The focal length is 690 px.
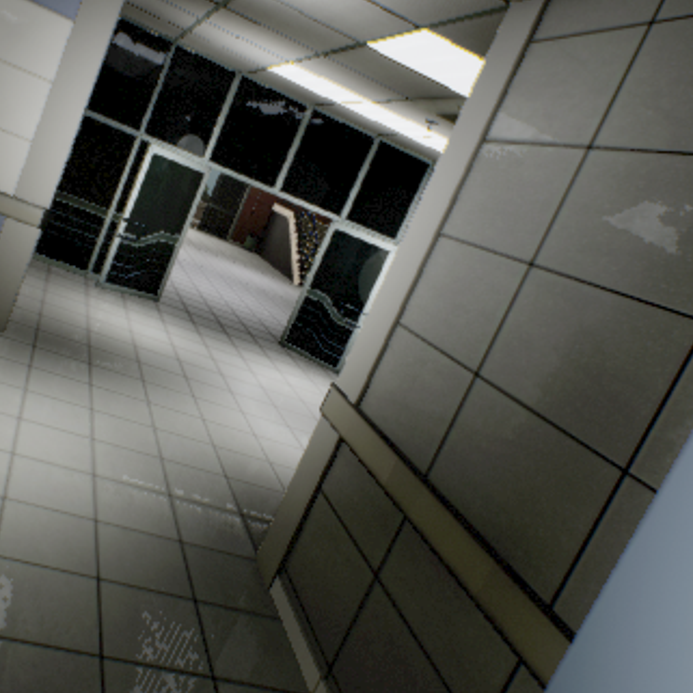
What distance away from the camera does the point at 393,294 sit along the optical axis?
3.66 m

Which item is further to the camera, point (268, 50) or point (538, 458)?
point (268, 50)

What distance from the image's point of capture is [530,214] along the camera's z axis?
2.98m

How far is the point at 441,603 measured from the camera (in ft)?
8.92

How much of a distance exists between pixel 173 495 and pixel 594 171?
3007mm

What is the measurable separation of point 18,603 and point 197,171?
704cm

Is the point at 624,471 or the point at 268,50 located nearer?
the point at 624,471

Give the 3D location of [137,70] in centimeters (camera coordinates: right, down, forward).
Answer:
(-267, -352, 827)

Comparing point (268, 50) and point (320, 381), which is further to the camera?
point (320, 381)

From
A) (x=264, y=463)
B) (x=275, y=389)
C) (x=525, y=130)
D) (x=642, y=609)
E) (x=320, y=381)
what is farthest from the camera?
(x=320, y=381)

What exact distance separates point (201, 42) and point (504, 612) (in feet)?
24.1

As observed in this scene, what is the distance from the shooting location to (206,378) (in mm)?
6964

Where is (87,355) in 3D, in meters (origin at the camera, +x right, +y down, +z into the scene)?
(-2.37, 0.07, 5.99)

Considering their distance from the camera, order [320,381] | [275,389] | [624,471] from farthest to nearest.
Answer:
[320,381] > [275,389] > [624,471]

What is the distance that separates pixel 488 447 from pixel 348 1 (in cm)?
313

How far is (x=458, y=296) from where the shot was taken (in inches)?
127

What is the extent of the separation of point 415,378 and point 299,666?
4.80 ft

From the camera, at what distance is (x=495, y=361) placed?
2.88 meters

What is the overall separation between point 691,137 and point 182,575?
9.60 ft

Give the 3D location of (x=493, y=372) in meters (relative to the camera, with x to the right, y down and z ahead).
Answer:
(0.55, 0.09, 2.87)

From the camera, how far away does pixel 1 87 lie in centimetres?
496

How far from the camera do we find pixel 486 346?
2956mm

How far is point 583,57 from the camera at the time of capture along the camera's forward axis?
9.86 ft
